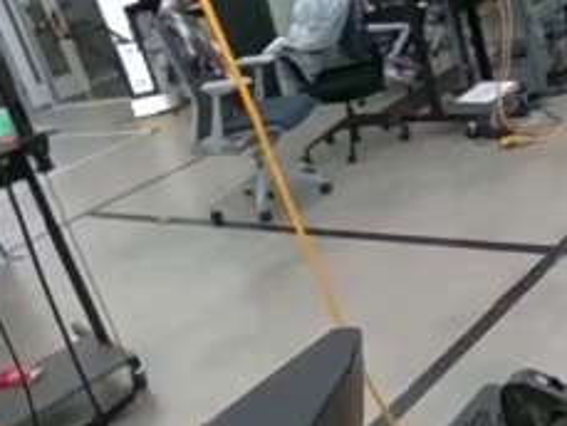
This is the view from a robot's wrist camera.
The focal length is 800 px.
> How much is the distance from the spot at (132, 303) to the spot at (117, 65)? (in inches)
120.9 in
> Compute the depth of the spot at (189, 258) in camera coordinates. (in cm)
398.0 cm
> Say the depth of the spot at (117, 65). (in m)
6.266 m
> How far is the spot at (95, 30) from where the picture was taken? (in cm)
625.5 cm
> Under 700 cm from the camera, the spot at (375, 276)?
yep
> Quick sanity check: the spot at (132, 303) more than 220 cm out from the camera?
yep
